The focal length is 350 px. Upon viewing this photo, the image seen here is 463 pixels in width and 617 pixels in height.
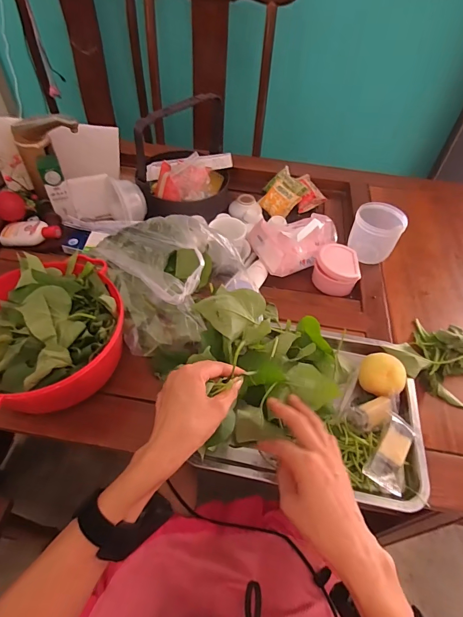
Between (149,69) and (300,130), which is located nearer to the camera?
(149,69)

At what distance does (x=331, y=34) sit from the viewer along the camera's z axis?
125.8 centimetres

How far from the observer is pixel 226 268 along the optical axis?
62.7 cm

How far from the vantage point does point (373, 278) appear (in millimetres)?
679

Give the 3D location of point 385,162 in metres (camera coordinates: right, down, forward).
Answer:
(0.653, -0.621, 1.508)

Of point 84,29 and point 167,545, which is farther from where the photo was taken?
point 84,29

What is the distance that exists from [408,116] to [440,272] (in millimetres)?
1019

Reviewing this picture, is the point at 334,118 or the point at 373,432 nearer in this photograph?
the point at 373,432

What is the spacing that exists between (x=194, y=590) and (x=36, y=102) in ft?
5.619

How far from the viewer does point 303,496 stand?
34.6 cm

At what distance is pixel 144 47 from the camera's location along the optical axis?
123.2 cm

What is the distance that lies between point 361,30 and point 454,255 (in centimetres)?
101.2

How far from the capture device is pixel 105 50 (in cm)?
130.8

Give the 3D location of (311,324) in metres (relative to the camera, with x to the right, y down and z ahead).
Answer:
(0.124, 0.025, 0.546)

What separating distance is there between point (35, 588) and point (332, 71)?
1.633 meters

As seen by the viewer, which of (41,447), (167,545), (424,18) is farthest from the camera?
(424,18)

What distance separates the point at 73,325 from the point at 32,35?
56.10 inches

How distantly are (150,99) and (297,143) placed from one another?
2.010ft

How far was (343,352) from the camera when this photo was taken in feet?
1.859

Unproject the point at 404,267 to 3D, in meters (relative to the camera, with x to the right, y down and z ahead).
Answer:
(0.341, -0.081, 0.699)

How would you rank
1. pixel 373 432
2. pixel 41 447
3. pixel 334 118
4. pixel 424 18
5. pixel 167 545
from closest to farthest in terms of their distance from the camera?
pixel 373 432 → pixel 167 545 → pixel 41 447 → pixel 424 18 → pixel 334 118

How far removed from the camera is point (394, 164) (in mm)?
1501

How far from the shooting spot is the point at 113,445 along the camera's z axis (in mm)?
493
